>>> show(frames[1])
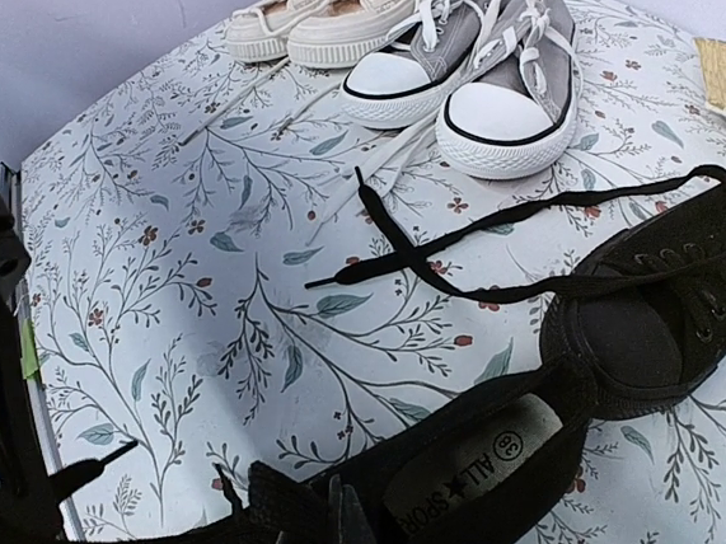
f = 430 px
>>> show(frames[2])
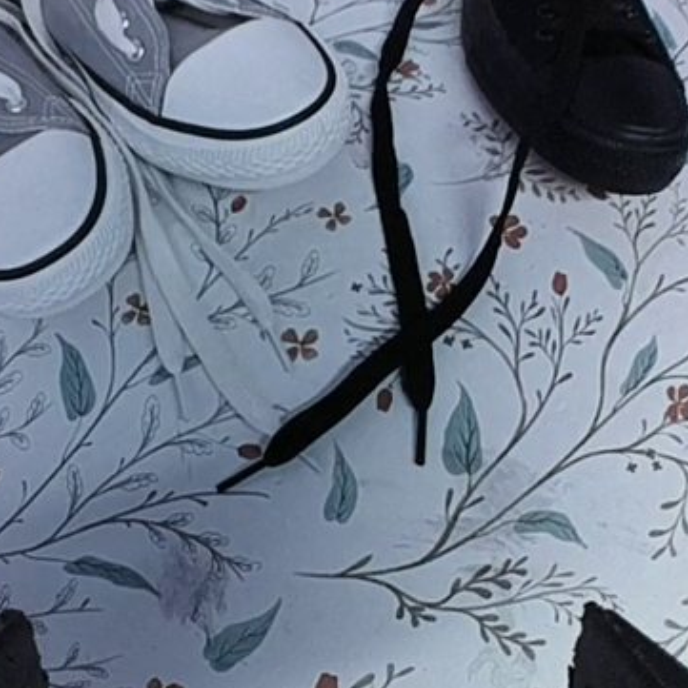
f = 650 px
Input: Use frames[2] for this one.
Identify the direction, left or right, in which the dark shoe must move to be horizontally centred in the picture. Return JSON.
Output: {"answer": "left"}
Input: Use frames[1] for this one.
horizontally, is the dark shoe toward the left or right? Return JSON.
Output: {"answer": "right"}
